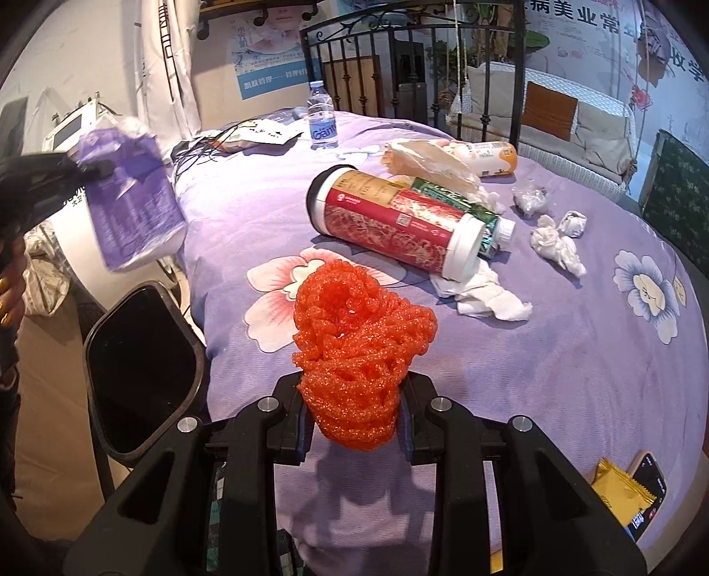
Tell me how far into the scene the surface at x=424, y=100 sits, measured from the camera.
Maybe 144.3 centimetres.
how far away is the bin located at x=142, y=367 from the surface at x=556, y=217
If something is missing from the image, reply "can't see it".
77.5 centimetres or so.
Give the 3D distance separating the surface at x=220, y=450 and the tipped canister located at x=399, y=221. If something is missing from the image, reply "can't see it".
My estimate is 21.4 centimetres.
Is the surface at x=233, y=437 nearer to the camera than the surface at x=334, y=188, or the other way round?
The surface at x=233, y=437.
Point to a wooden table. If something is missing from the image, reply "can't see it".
can't see it
